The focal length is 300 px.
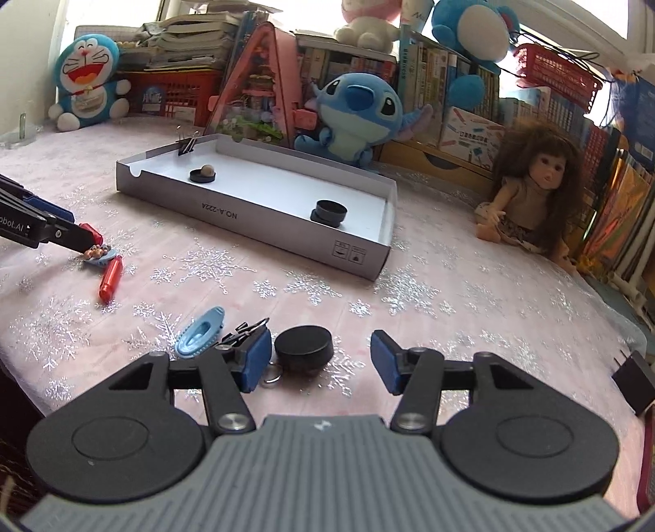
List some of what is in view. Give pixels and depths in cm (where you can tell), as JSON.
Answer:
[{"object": "black binder clip", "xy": [242, 332]}, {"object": "white box tray", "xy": [266, 221], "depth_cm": 25.6}, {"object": "loose black disc", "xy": [303, 348], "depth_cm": 16.0}, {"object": "doll", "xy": [532, 197], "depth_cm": 42.5}, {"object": "blue hair clip", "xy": [201, 334], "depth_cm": 16.2}, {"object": "black plug adapter", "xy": [633, 381]}]

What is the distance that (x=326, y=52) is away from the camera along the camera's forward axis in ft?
1.744

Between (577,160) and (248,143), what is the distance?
556mm

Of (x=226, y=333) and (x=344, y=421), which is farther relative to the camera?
(x=226, y=333)

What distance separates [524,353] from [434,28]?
61.5cm

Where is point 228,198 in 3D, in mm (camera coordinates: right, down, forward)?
(-83, -54, 254)

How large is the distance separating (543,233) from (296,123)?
0.483 metres

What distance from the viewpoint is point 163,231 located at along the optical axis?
0.246 m

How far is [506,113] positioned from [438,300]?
1.636 ft

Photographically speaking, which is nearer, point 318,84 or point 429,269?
point 429,269

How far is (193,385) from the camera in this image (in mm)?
82

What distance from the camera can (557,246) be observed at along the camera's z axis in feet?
1.371

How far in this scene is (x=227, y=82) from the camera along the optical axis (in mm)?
462

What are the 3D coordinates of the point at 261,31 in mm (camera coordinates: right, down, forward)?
(-106, -392, 406)

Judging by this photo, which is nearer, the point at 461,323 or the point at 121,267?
the point at 121,267

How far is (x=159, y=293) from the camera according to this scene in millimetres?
185

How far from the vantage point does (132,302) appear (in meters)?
0.171

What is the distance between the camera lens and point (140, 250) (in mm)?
216
